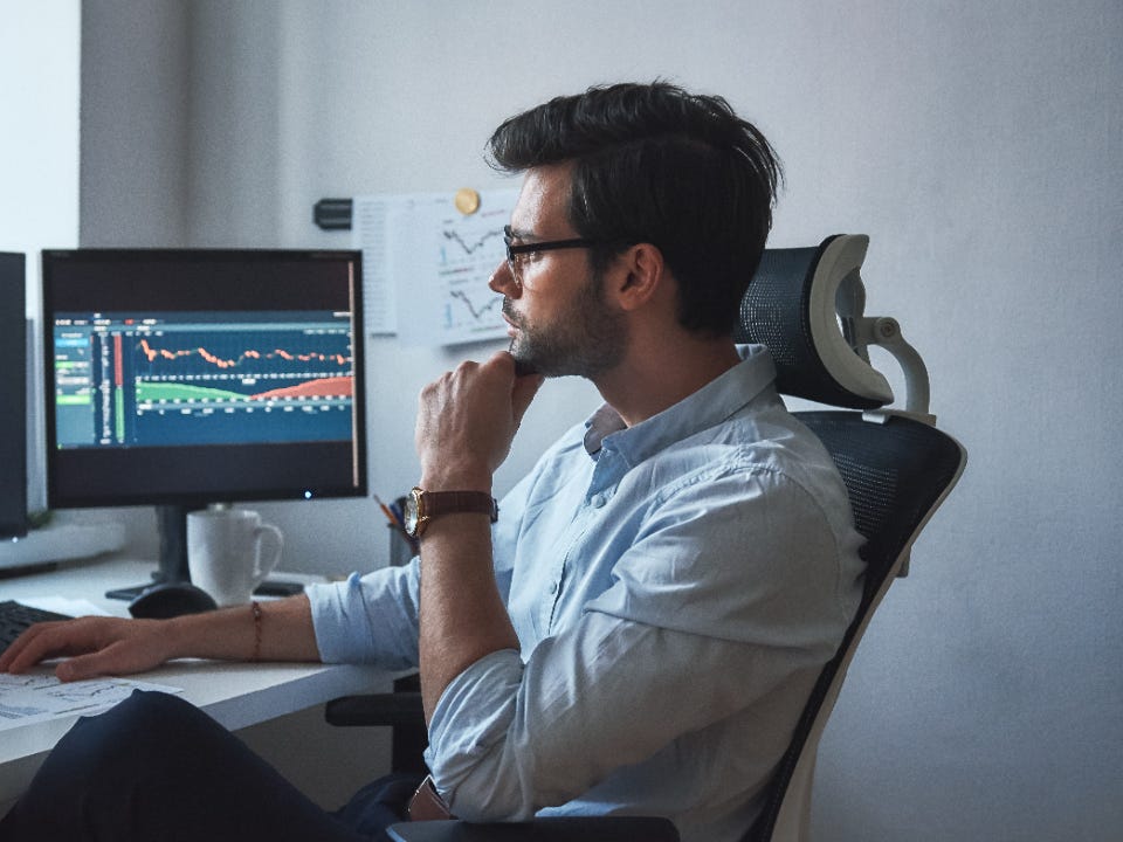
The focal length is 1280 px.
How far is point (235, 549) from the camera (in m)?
1.795
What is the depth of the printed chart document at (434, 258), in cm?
214.5
